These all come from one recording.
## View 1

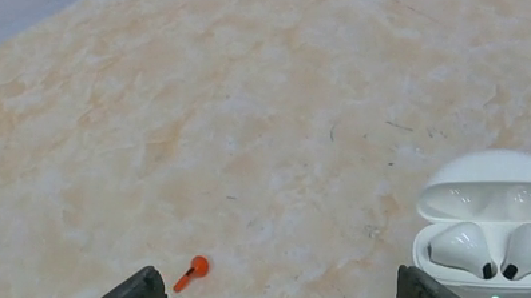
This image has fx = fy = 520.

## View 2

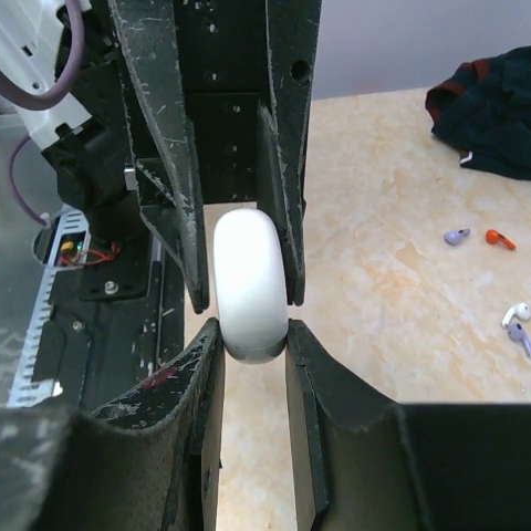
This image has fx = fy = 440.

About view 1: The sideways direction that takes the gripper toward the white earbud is right.
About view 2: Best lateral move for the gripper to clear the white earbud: left.
